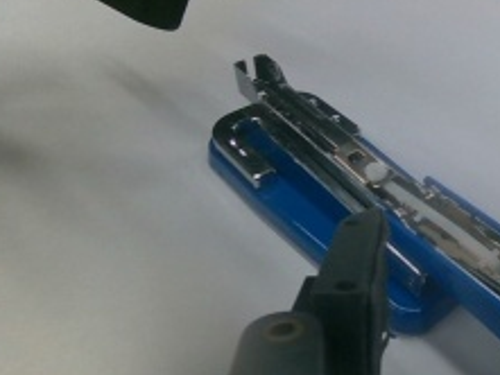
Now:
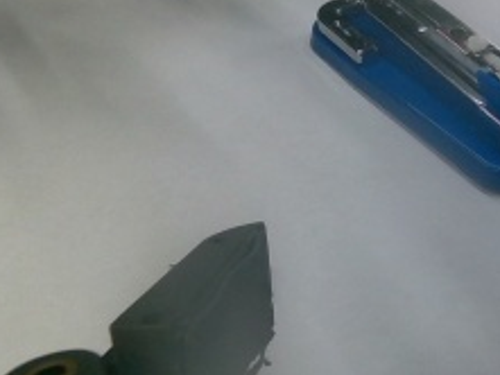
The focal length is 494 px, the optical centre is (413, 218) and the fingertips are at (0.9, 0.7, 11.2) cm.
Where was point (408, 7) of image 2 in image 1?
[305, 127]
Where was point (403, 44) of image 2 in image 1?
[301, 167]
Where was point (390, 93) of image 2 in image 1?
[289, 222]
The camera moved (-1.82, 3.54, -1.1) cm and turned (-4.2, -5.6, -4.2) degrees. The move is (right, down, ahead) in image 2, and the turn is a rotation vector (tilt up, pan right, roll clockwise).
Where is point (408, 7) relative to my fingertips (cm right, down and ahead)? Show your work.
In image 1: (305, 127)
Lens distortion: small
With the camera's turn undone = (305, 127) rotated by (4.2, 5.6, 4.2) degrees = (362, 85)
Disparity in y = 85 - 7 = 78 px
Pixels from centre = 85 - 218 = -133 px
Depth = (focal length * move down - pixels from centre * move ahead) / disparity = (494 * 3.54 - (-133) * (-1.1)) / 78 = (1748.76 - 146.3) / 78 = 1602.46 / 78 = 20.5 cm
Right of the camera = (x - centre x) * depth / focal length = (408 - 413) * 20.5 / 494 = -0.2 cm
Down from the camera = (y - centre y) * depth / focal length = (7 - 218) * 20.5 / 494 = -8.8 cm
Offset = (right, down, depth) - fingertips = (-0.2, -8.8, 20.5) - (0.9, 0.7, 11.2) = (-1.1, -9.5, 9.3) cm
Between the fingers? no
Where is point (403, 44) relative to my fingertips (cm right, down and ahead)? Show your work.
In image 1: (301, 167)
Lens distortion: small
With the camera's turn undone = (301, 167) rotated by (4.2, 5.6, 4.2) degrees = (355, 125)
Disparity in y = 125 - 44 = 81 px
Pixels from centre = 125 - 218 = -93 px
Depth = (focal length * move down - pixels from centre * move ahead) / disparity = (494 * 3.54 - (-93) * (-1.1)) / 81 = (1748.76 - 102.3) / 81 = 1646.46 / 81 = 20.3 cm
Right of the camera = (x - centre x) * depth / focal length = (403 - 413) * 20.3 / 494 = -0.4 cm
Down from the camera = (y - centre y) * depth / focal length = (44 - 218) * 20.3 / 494 = -7.2 cm
Offset = (right, down, depth) - fingertips = (-0.4, -7.2, 20.3) - (0.9, 0.7, 11.2) = (-1.3, -7.9, 9.1) cm
Between the fingers? no
